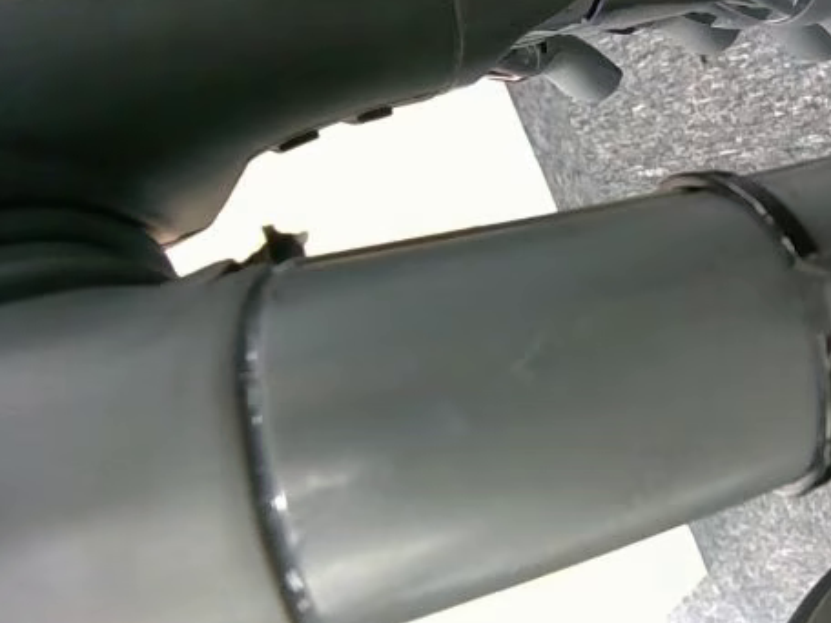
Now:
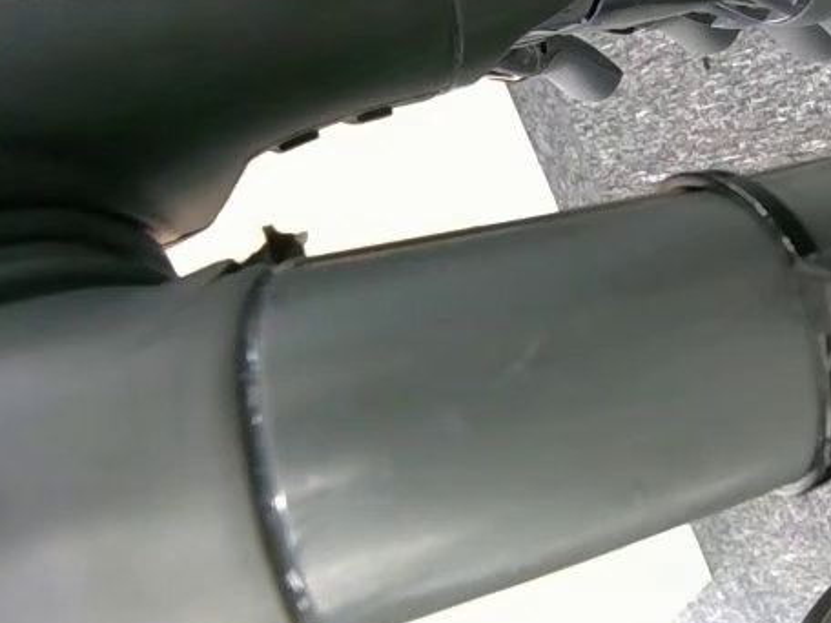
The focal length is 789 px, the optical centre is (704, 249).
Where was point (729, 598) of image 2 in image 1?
[725, 593]
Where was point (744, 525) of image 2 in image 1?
[740, 520]
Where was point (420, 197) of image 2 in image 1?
[416, 191]
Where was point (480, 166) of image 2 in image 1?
[477, 169]
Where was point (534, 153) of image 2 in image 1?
[531, 148]
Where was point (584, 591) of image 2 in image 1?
[579, 585]
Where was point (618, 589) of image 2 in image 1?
[614, 584]
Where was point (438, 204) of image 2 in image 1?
[434, 199]
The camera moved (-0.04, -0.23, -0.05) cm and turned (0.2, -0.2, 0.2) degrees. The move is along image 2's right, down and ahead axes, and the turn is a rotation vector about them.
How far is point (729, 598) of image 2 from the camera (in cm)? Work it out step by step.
Match in image 1: (725, 593)
Lens distortion: small
Without the rotation = (725, 593) rotated by (-0.2, 0.2, -0.2) degrees = (729, 596)
Disparity in y = 596 − 598 = -2 px, too small to triangulate
Depth ≈ 132.1 cm
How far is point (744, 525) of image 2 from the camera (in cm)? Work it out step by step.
Match in image 1: (740, 520)
Lens distortion: small
Without the rotation = (740, 520) rotated by (-0.2, 0.2, -0.2) degrees = (744, 523)
Disparity in y = 523 − 525 = -2 px, too small to triangulate
Depth ≈ 118.2 cm
